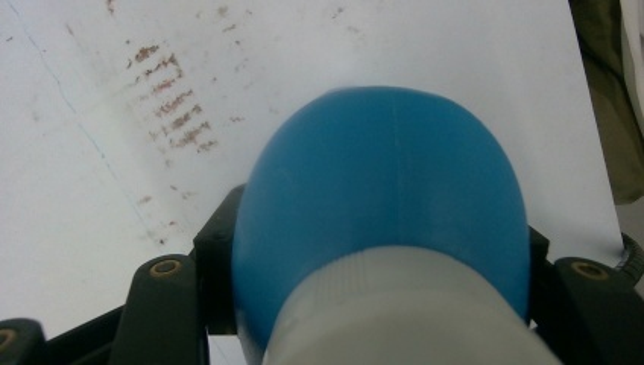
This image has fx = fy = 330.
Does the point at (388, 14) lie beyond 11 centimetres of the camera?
Yes

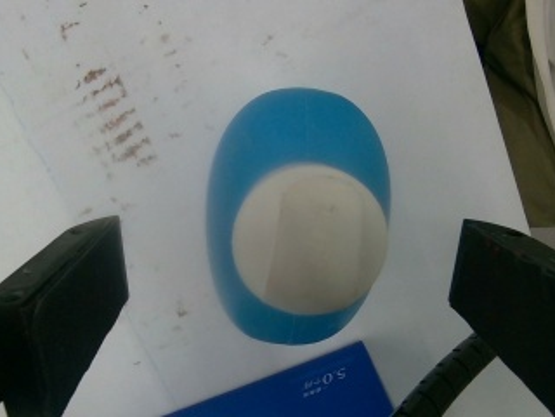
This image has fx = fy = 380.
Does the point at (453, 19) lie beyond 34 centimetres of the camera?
No

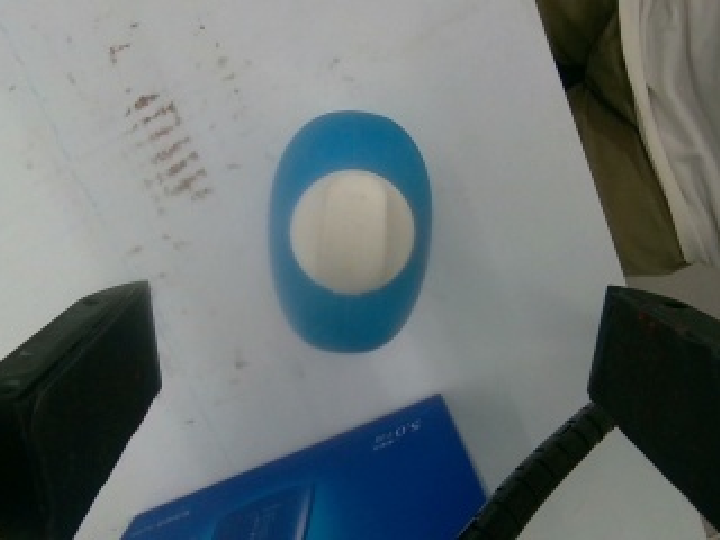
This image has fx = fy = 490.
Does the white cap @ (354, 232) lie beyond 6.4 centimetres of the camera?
Yes

